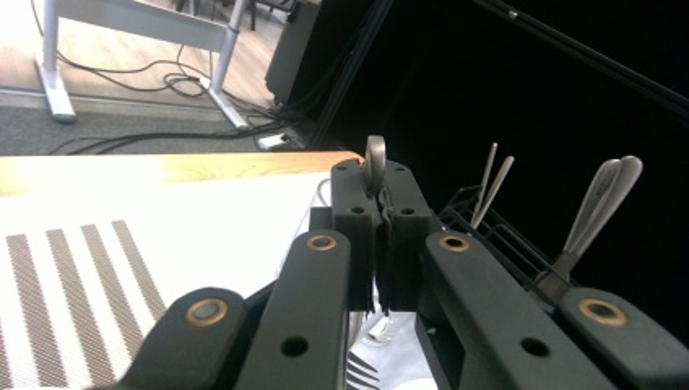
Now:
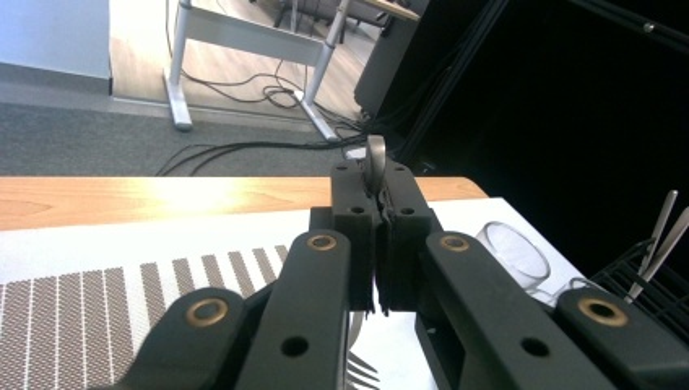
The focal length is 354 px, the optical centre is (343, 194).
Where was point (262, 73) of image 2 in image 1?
[162, 60]
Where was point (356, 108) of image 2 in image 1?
[269, 95]
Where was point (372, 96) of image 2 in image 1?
[283, 83]
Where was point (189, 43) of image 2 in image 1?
[67, 23]
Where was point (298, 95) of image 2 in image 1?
[204, 82]
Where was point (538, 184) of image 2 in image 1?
[438, 160]
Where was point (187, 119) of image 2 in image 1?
[69, 110]
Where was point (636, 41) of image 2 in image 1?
[505, 26]
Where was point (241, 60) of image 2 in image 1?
[137, 46]
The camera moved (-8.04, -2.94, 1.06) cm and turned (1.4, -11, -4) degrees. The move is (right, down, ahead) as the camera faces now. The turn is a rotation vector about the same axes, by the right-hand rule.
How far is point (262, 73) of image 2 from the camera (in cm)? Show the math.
Same point in image 1: (162, 60)
Lens distortion: small
With the camera's turn undone = (162, 60) rotated by (-1.4, 11, 4) degrees = (250, 70)
Parallax in x = 250 − 262 = -12 px
Pixels from centre = 250 − 343 = -93 px
Depth = (focal length × move right − pixels from centre × move ahead) / parallax = (354 × (-8.04) − (-93) × 1.06) / (-12) = (-2846.16 − (-98.58)) / (-12) = -2747.58 / (-12) = 229.0 cm
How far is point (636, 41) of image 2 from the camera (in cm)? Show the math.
Same point in image 1: (505, 26)
Lens distortion: small
With the camera's turn undone = (505, 26) rotated by (-1.4, 11, 4) degrees = (607, 32)
Parallax in x = 607 − 636 = -29 px
Pixels from centre = 607 − 343 = 264 px
Depth = (focal length × move right − pixels from centre × move ahead) / parallax = (354 × (-8.04) − 264 × 1.06) / (-29) = (-2846.16 − 279.84) / (-29) = -3126 / (-29) = 107.8 cm
